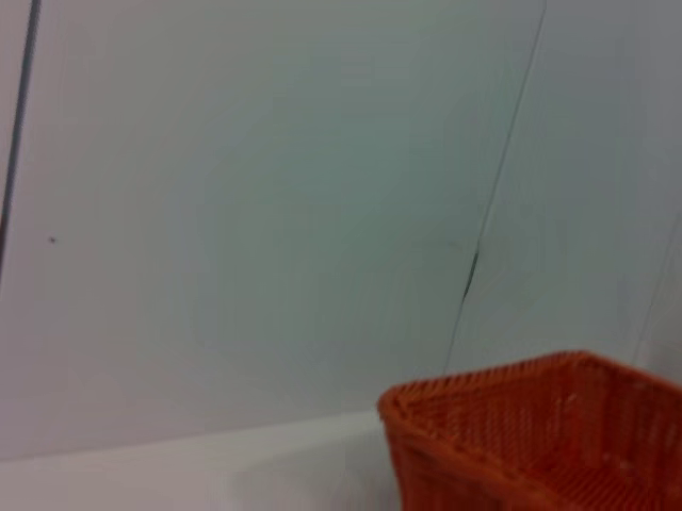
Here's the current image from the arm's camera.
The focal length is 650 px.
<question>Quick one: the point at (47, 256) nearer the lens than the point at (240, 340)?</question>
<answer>Yep</answer>
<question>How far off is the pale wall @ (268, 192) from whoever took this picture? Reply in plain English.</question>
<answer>From the lens, the pale wall @ (268, 192) is about 18.8in away.</answer>
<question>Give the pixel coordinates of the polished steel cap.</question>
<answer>No polished steel cap in view, so I can't say.</answer>
